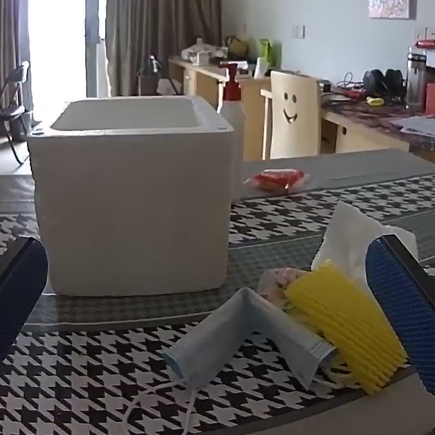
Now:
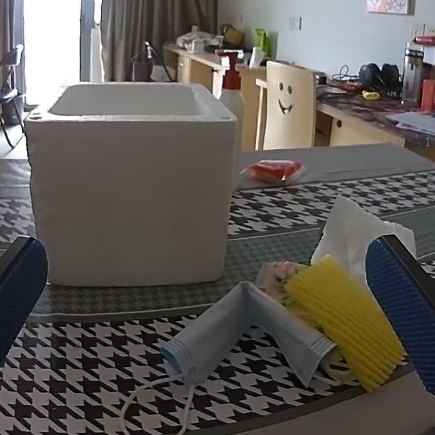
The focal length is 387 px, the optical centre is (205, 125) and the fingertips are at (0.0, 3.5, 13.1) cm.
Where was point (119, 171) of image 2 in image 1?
[121, 183]
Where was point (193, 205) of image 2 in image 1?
[193, 215]
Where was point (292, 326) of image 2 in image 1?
[292, 331]
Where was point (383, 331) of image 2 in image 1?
[384, 333]
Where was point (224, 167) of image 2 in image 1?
[223, 176]
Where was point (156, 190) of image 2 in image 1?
[158, 201]
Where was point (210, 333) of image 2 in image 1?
[211, 339]
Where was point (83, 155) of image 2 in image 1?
[87, 168]
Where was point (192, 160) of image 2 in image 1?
[193, 171]
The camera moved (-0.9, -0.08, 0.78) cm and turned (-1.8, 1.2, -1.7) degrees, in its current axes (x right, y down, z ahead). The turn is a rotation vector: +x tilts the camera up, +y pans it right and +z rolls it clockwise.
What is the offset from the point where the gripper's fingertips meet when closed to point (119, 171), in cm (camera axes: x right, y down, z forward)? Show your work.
In image 1: (121, 183)
Lens distortion: small
Corrected for the turn = (121, 183) rotated by (1.8, -1.2, 1.7) degrees = (111, 168)
Shift in x = 111 - 119 = -8 px, too small to triangulate
Estimated depth ≈ 29.9 cm
Right of the camera ≈ -6.8 cm
Down from the camera ≈ 3.6 cm
Offset = (right, down, depth) - fingertips = (-6.8, 3.6, 29.9) - (0.0, 3.5, 13.1) = (-6.8, 0.1, 16.8) cm
Is that point where the fingertips would close? no
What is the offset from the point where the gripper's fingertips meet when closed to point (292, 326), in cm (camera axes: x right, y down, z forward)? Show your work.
In image 1: (292, 331)
Lens distortion: large, but it mostly cancels out here
Corrected for the turn = (292, 331) rotated by (1.8, -1.2, 1.7) degrees = (276, 317)
Shift in x = 276 - 292 = -16 px
Pixels from centre = 276 - 205 = 71 px
Depth = (focal length · move right - pixels from centre · move ahead) / shift = (387 · (-0.9) - 71 · 0.78) / (-16) = (-348.3 - 55.38) / (-16) = -403.68 / (-16) = 25.2 cm
Right of the camera ≈ 6.4 cm
Down from the camera ≈ 14.7 cm
Offset = (right, down, depth) - fingertips = (6.4, 14.7, 25.2) - (0.0, 3.5, 13.1) = (6.4, 11.2, 12.1) cm
Is that point where the fingertips would close? no
